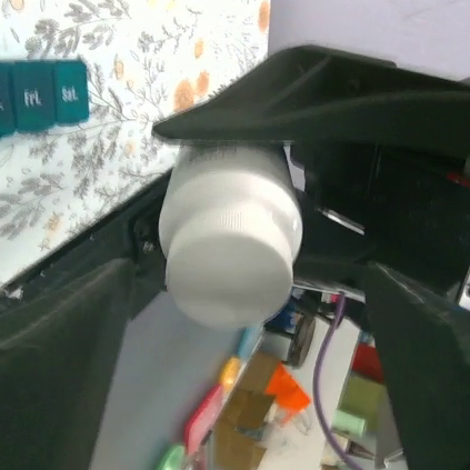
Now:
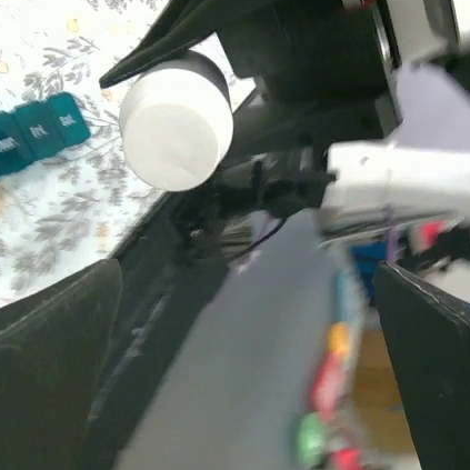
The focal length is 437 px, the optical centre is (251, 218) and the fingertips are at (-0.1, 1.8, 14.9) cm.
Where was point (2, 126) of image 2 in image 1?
out of view
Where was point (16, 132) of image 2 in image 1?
[5, 92]
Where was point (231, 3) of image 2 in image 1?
[349, 124]
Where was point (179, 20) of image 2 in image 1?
[279, 103]
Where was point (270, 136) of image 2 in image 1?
[311, 263]
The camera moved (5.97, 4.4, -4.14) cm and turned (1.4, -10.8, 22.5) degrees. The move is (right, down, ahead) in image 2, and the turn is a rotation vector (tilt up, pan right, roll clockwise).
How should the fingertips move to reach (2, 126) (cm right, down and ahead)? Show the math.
Same point in image 1: out of view, so can't triangulate
Estimated depth ≈ 28.6 cm
Right of the camera ≈ -16.5 cm
Down from the camera ≈ -6.1 cm
From the fingertips = (right, down, depth) − fingertips = (-16.5, -6.1, 28.6) − (-0.1, 1.8, 14.9) = (-16.4, -7.9, 13.7) cm
Between the fingers? no
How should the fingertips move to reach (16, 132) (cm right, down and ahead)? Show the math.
Same point in image 1: (5, 92)
Lens distortion: small
Corrected for the turn = (5, 92) rotated by (-1.4, 10.8, -22.5) degrees = (79, 193)
Shift in x = 79 − 16 = 63 px
Pixels from centre = 79 − 251 = -172 px
Depth = (focal length × move right − pixels from centre × move ahead) ÷ shift = (437 × 5.97 − (-172) × (-4.14)) ÷ 63 = (2608.89 − 712.08) ÷ 63 = 1896.81 ÷ 63 = 30.1 cm
Right of the camera ≈ -16.3 cm
Down from the camera ≈ -6.0 cm
From the fingertips = (right, down, depth) − fingertips = (-16.3, -6.0, 30.1) − (-0.1, 1.8, 14.9) = (-16.2, -7.8, 15.2) cm
Between the fingers? no
